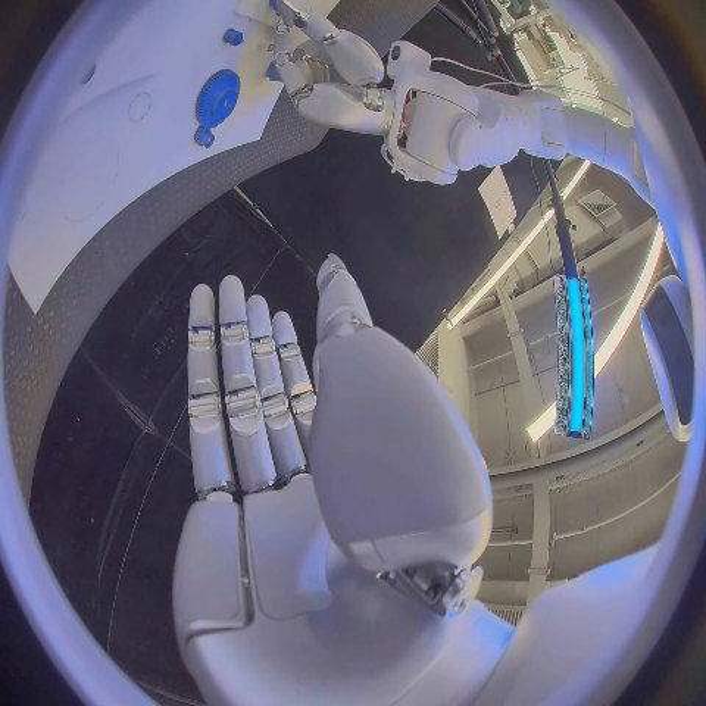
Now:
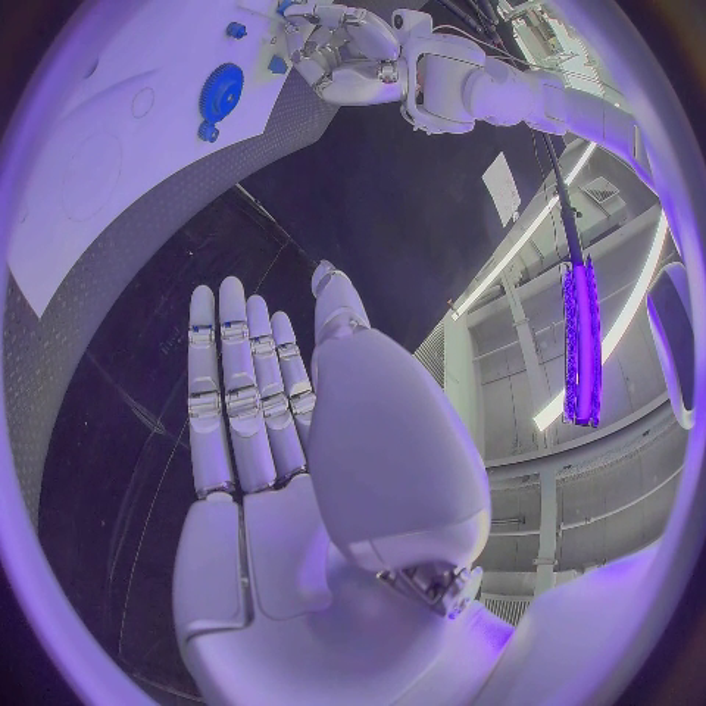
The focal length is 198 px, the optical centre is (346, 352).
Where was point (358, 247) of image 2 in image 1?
[353, 255]
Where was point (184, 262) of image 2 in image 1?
[180, 263]
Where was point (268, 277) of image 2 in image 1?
[264, 280]
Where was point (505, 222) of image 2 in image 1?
[500, 234]
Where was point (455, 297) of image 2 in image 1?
[449, 308]
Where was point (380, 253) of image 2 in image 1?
[375, 262]
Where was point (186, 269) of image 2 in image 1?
[181, 270]
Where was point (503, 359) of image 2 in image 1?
[497, 370]
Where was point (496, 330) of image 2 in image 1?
[490, 340]
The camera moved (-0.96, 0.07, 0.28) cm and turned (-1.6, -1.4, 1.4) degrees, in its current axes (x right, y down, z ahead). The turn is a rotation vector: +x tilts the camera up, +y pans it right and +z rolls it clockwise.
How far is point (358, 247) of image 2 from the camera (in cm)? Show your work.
Match in image 1: (353, 255)
Lens distortion: too large to triangulate
Depth by eye ≈ 98.6 cm
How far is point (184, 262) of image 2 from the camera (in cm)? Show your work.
Match in image 1: (180, 263)
Lens distortion: too large to triangulate
Depth by eye ≈ 57.7 cm
